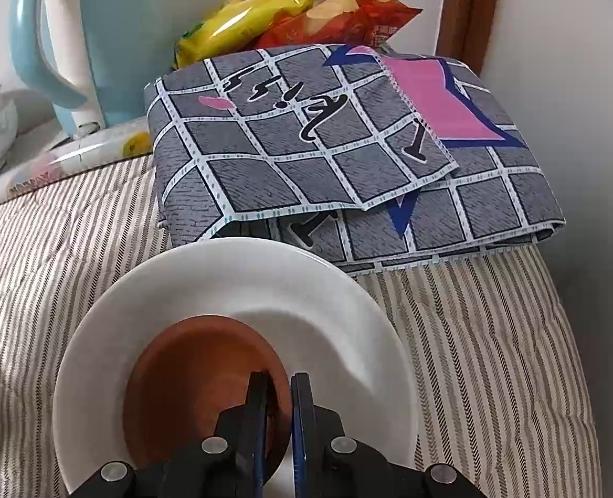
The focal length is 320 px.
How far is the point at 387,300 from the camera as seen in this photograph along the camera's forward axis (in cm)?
17.2

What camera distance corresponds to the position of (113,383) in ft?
0.325

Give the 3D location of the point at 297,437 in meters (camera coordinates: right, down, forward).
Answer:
(-0.002, 0.053, 0.081)

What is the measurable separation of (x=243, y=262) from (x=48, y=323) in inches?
5.96

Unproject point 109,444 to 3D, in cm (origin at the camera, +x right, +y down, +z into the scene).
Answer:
(-7.2, 6.9, 8.6)

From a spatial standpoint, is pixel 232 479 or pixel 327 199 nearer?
pixel 232 479

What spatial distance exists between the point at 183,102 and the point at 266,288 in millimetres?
141

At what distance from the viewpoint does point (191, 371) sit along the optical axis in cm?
11.9

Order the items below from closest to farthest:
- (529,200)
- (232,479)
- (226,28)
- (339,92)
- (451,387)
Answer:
1. (232,479)
2. (451,387)
3. (529,200)
4. (339,92)
5. (226,28)

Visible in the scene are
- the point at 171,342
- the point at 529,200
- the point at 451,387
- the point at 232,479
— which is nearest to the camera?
the point at 232,479

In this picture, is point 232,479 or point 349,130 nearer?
point 232,479

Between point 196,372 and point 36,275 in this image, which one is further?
point 36,275

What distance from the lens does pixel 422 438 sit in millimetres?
129

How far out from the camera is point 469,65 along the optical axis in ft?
1.228

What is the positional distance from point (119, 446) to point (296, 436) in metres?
0.071

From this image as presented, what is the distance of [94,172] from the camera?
9.48 inches

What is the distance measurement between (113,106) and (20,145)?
22.8cm

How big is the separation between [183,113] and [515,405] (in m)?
0.255

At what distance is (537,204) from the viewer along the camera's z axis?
172mm

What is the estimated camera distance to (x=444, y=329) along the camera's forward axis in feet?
0.538

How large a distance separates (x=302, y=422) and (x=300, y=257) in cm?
5.6

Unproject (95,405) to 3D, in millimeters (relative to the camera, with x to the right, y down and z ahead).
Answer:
(-76, 54, 89)

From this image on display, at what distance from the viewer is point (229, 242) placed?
0.118 m
